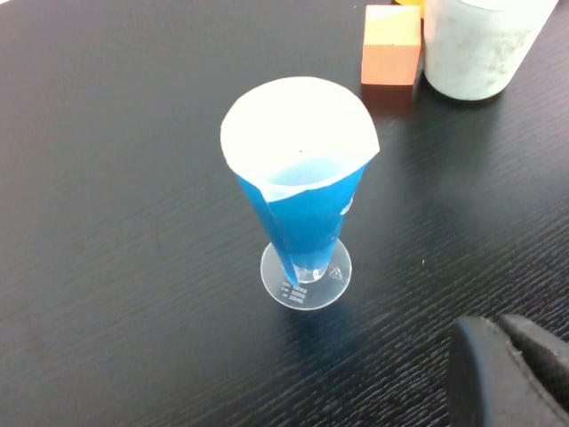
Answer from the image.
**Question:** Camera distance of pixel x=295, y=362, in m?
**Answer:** 0.287 meters

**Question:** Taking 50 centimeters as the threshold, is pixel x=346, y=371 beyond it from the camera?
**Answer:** nope

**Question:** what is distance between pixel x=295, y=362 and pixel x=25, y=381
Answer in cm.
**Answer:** 14.4 centimeters

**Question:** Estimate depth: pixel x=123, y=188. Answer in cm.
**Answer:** 35.6 centimeters

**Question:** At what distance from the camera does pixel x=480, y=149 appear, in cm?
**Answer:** 35.4 centimeters

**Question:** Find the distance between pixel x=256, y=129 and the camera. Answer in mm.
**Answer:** 221 millimeters

